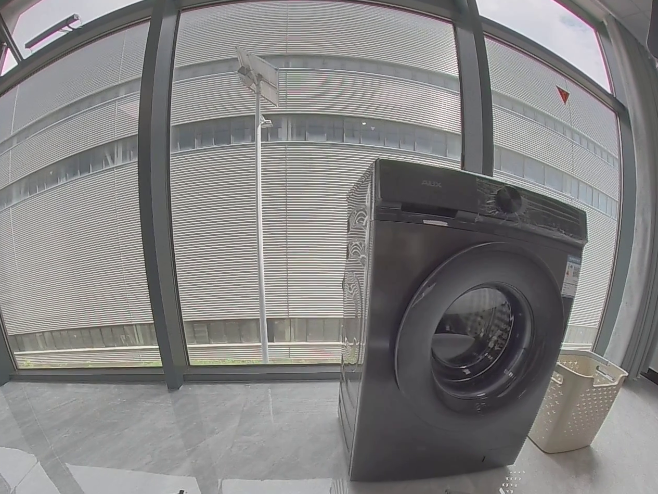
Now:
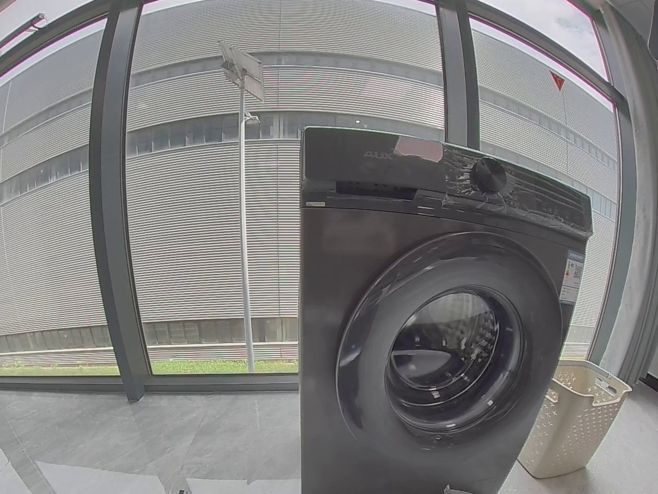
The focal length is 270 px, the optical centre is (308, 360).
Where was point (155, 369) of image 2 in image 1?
[192, 361]
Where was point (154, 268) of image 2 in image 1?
[197, 265]
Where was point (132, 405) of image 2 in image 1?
[173, 393]
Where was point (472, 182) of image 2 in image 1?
[496, 205]
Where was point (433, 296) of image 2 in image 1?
[464, 291]
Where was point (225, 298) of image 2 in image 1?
[263, 293]
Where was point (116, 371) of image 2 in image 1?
[156, 362]
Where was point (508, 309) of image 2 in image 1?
[521, 300]
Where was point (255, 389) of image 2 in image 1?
[289, 378]
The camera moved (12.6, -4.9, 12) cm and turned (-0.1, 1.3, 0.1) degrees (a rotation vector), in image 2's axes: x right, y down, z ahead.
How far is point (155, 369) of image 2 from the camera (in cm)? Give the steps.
In image 1: (192, 361)
Lens distortion: too large to triangulate
Estimated depth ≈ 130.9 cm
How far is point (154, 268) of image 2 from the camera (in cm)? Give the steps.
In image 1: (197, 265)
Lens distortion: too large to triangulate
Estimated depth ≈ 109.6 cm
